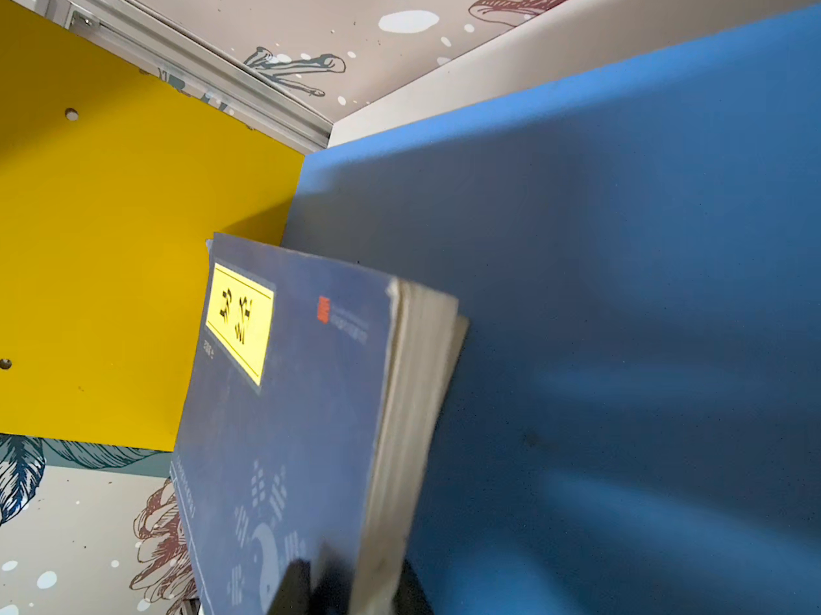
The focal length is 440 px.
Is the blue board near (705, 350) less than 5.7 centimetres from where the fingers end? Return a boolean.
False
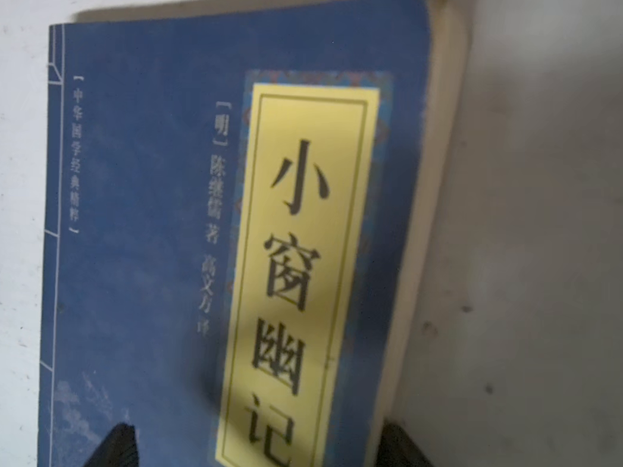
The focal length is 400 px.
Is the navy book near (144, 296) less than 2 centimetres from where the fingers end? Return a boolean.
False
